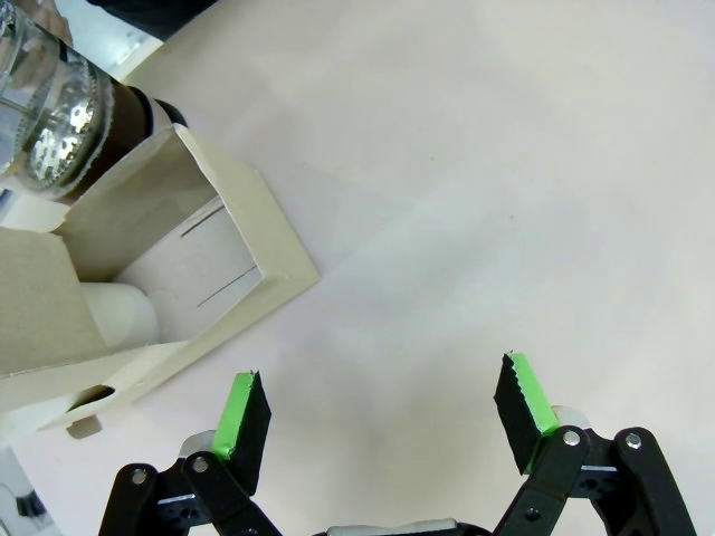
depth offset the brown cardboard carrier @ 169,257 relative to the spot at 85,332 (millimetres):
105
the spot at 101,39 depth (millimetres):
1410
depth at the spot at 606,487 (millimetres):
80
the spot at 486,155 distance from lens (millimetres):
232
